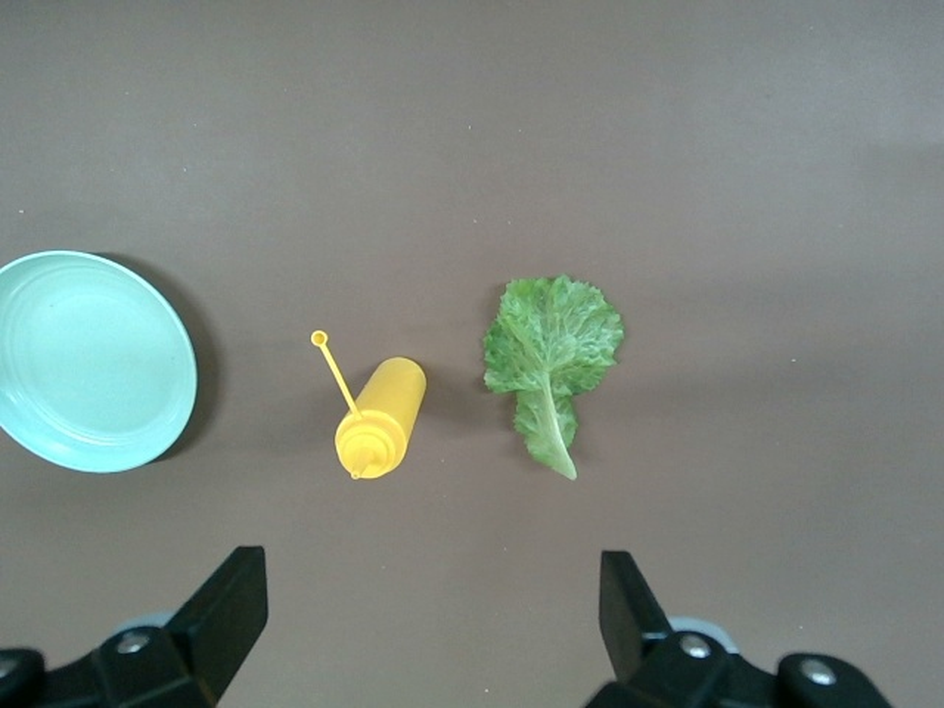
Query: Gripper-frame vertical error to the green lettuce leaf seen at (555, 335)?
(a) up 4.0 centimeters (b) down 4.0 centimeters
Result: (a) up 4.0 centimeters
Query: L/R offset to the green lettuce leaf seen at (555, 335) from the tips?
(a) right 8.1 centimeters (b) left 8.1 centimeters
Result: (a) right 8.1 centimeters
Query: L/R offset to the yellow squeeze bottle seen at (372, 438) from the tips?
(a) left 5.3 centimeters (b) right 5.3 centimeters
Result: (a) left 5.3 centimeters
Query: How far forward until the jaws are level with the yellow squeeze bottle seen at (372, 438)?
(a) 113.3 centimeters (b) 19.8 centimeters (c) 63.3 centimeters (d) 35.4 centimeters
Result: (b) 19.8 centimeters
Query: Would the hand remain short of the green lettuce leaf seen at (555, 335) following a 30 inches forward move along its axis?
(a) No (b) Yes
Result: (a) No
